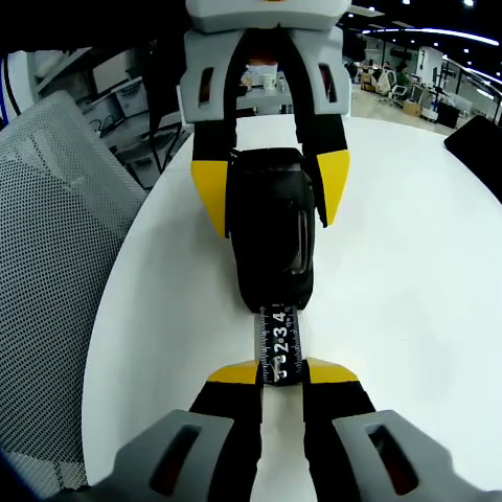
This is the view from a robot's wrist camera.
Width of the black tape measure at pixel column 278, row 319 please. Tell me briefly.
Roughly 0.9 inches.

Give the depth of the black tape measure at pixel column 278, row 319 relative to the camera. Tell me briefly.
It's about 5.2 inches away.

